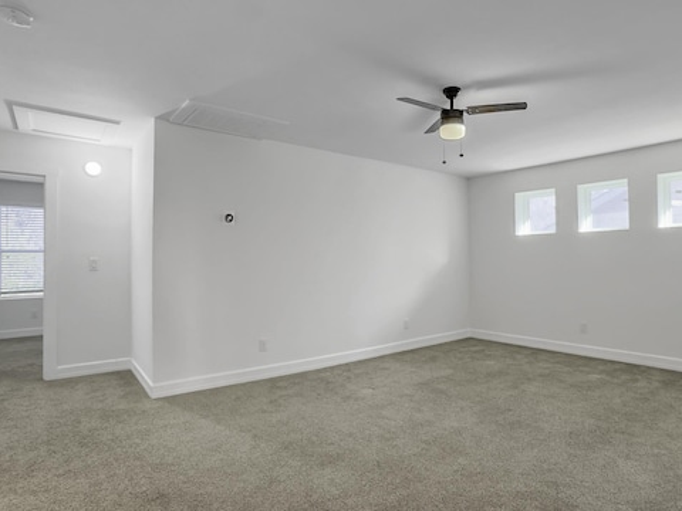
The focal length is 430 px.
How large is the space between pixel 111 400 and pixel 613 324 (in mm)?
5312

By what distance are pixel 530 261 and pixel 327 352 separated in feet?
10.0

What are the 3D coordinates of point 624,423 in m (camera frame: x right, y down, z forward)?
(2.08, 1.23, 3.00)

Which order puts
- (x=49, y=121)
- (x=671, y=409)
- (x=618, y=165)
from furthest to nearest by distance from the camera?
(x=618, y=165), (x=49, y=121), (x=671, y=409)

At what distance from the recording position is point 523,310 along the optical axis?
581cm

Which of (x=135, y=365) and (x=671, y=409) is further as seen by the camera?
(x=135, y=365)

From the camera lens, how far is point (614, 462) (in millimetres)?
2440

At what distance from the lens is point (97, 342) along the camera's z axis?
4787 millimetres

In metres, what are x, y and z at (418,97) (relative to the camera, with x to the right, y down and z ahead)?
(0.61, -1.25, 3.35)

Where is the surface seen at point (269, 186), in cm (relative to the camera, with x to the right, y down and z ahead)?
(-74, -72, 459)

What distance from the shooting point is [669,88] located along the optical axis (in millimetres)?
3050

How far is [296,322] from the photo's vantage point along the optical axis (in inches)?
186

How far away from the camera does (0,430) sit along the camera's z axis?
326cm

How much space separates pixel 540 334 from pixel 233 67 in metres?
4.91

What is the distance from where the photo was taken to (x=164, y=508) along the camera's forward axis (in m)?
2.18

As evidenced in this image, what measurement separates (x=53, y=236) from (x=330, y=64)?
3475 millimetres

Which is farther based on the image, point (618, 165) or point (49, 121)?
point (618, 165)

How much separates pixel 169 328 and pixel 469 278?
4.33 metres

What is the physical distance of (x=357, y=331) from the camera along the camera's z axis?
5.22 meters

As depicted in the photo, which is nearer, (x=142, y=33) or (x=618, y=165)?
(x=142, y=33)

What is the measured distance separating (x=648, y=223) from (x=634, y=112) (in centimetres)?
165

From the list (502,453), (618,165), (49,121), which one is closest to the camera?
(502,453)

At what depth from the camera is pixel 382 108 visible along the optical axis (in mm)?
3604
